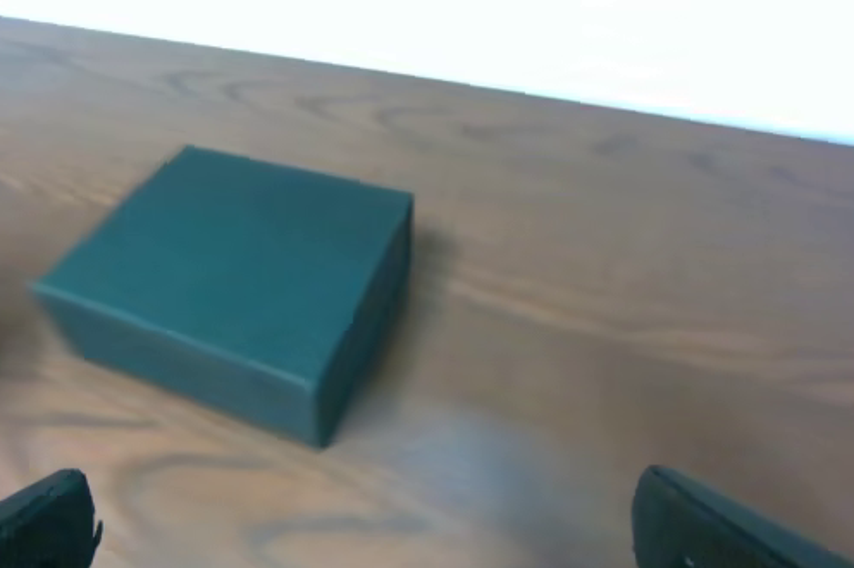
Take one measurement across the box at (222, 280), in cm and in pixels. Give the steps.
True size ≈ 18.6 cm
Edges: (179, 393), (268, 163)
Apparent size = √((268 - 179)² + (393 - 163)²) = 247 px
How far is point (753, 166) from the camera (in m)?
0.553
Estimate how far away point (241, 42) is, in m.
0.770
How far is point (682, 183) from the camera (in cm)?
53.9
